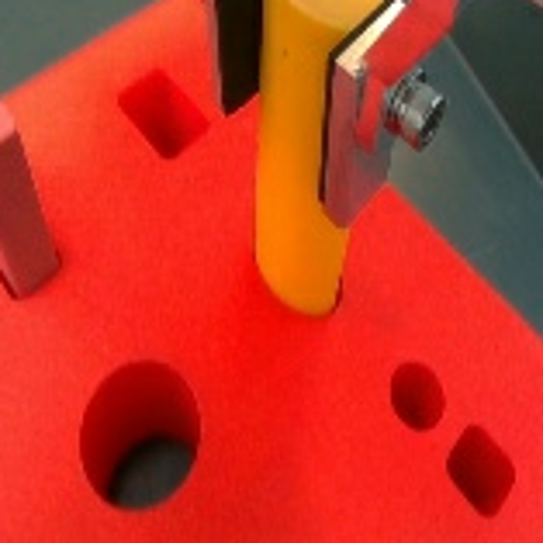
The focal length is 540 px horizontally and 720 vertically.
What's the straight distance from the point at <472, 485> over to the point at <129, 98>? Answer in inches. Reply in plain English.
The estimated distance from the point at <129, 98> to the point at <472, 485> is 6.9 in.

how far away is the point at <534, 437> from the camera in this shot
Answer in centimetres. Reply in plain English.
From the lens, the point at <534, 437> is about 17.5 cm away.

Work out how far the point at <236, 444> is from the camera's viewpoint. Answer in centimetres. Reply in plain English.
The point at <236, 444> lies at roughly 16.6 cm from the camera.

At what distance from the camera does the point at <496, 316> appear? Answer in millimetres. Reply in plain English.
Relative to the camera, the point at <496, 316> sits at a depth of 193 mm.

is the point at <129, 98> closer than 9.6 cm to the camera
No.

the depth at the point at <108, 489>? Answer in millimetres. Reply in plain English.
Along the camera's viewing axis, the point at <108, 489> is 199 mm out.

